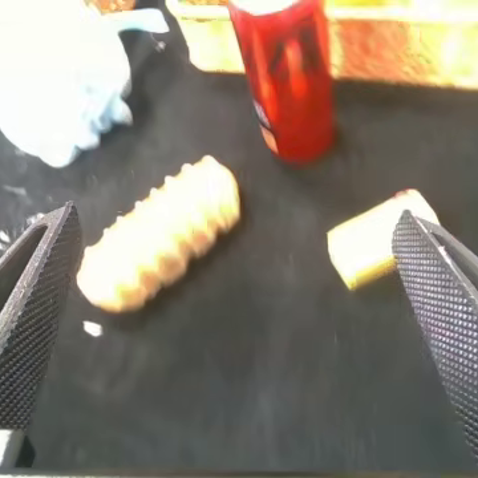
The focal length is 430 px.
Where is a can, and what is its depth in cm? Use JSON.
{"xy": [279, 25], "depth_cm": 23.6}
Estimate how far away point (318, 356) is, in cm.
27.8
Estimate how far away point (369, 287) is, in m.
0.285
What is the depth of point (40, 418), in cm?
32.6
